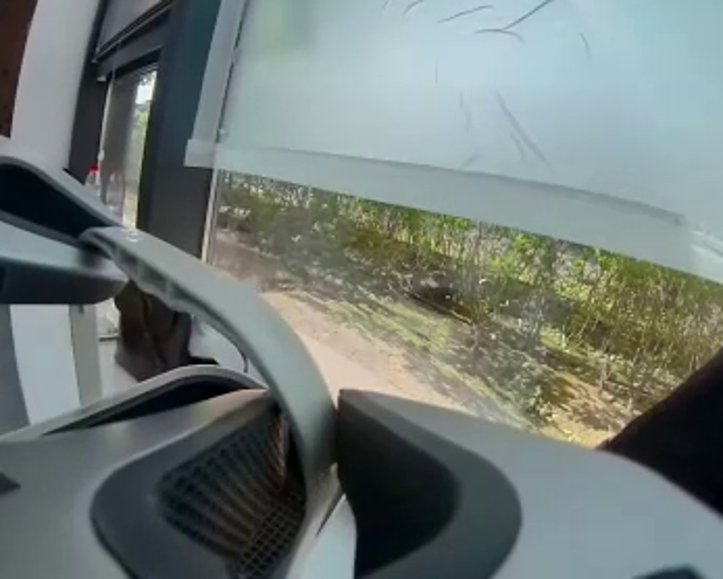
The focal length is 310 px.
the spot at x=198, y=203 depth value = 53.1 cm
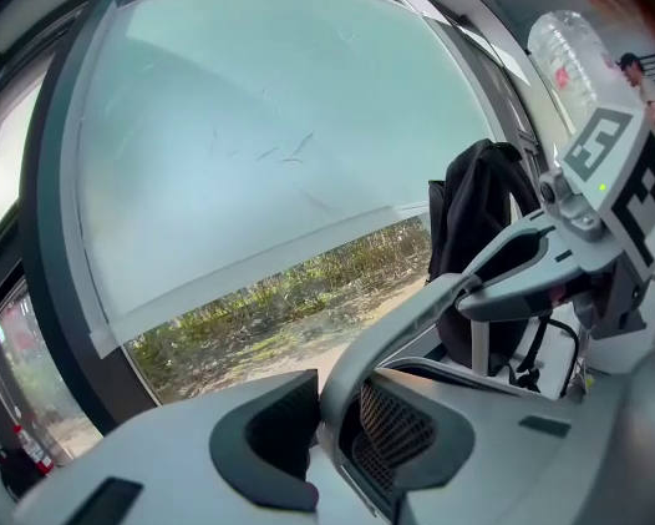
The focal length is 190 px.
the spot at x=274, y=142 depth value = 35.0 cm
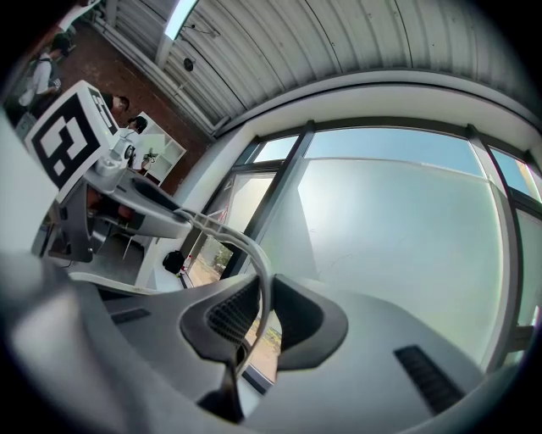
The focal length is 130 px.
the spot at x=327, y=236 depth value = 68.6 cm
